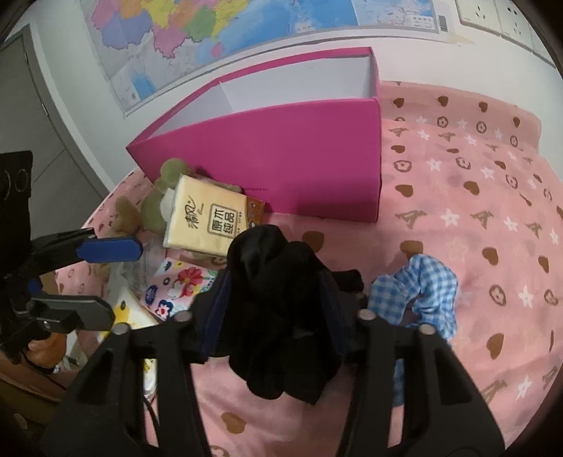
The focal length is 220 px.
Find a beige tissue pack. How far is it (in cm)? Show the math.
Location: (211, 218)
Edge pixels: (201, 252), (217, 185)
Size in the image = sqrt((217 - 201)**2 + (252 - 185)**2) = 69 px
Real size ~ 5.1 cm
Depth = focal length * real size / size in the image = 220 * 5.1 / 69 = 16.3 cm
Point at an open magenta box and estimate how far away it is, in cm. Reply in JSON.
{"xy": [282, 158], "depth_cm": 15.2}
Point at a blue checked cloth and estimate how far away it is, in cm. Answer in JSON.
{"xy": [418, 291], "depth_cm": 10.0}
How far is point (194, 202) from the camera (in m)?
0.15
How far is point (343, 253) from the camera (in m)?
0.16
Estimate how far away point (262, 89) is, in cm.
33.9
